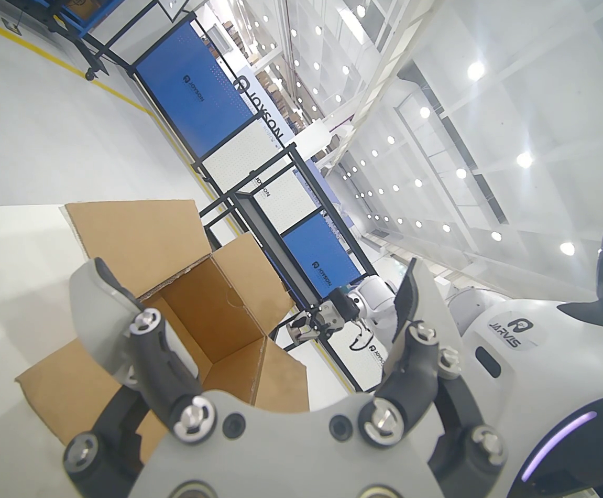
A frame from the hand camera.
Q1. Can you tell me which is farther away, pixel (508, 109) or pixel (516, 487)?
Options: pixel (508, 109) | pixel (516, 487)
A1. pixel (508, 109)

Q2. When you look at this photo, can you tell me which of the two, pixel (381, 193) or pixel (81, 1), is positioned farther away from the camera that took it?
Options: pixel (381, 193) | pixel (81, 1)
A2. pixel (381, 193)

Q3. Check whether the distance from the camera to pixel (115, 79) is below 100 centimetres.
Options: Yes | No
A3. No

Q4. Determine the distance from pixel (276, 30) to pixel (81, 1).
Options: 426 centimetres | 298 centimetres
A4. 426 centimetres

